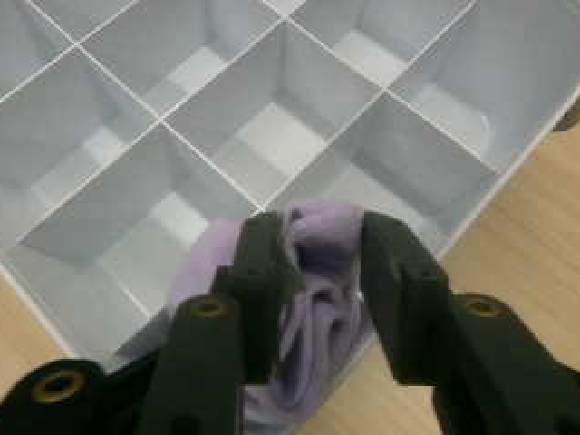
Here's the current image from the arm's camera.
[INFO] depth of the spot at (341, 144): 7 in.
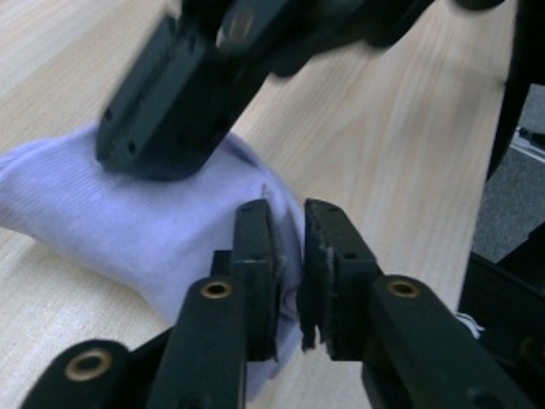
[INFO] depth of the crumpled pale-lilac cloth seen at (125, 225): 4 in.
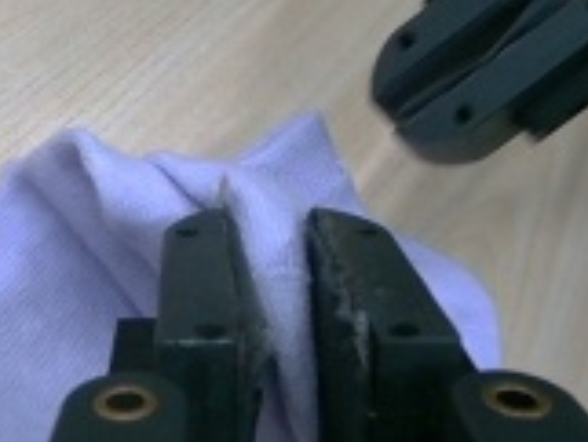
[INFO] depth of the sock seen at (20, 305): 4 in.
